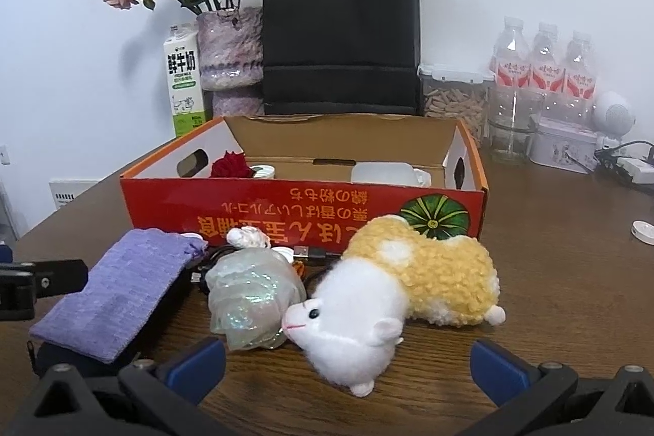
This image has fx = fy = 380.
> If the white cap at (646, 233) were picked up and set down right beside the jar, would it have moved mostly toward the camera or away from the camera?
Away from the camera.
> With view-space z negative in front of the camera, would the white cap at (646, 233) or the jar have a z of greater magnitude? Answer the white cap at (646, 233) or the jar.
The jar.
> If the jar tows the white cap at (646, 233) behind it, which way is the pair heading in the image, left or right?
Left.
> Seen from in front of a backlit sign showing this photo, does the jar appear to the right or left of the white cap at (646, 233)?
Left.
> Suppose two grippers wait at opposite side edges of the image. Which one, left or right, has the shorter reach to the purple cloth pouch?
Left.
